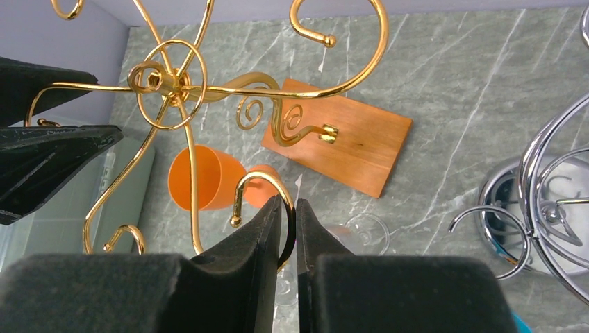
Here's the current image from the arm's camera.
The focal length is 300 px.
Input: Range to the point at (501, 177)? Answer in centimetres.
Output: 37.2
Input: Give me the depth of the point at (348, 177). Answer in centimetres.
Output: 44.7
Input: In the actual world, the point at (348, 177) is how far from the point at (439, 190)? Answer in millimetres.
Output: 126
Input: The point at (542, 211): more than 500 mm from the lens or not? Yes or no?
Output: No
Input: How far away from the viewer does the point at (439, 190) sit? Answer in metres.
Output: 0.414
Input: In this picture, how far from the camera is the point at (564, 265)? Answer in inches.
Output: 13.3
